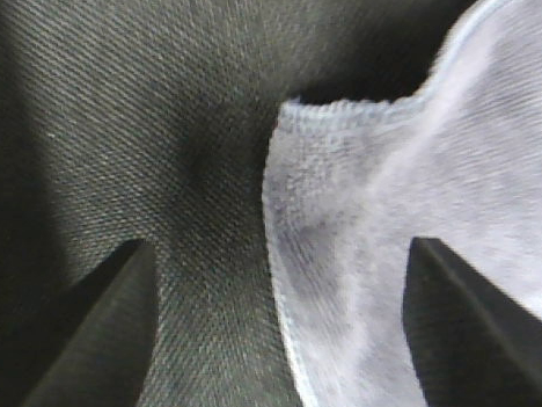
Taken left-right from the claw, the towel at pixel (374, 213) is located 2.6 centimeters to the right.
In the gripper's forward direction, the gap from the tips to the towel at pixel (374, 213) measures 3.2 centimeters.
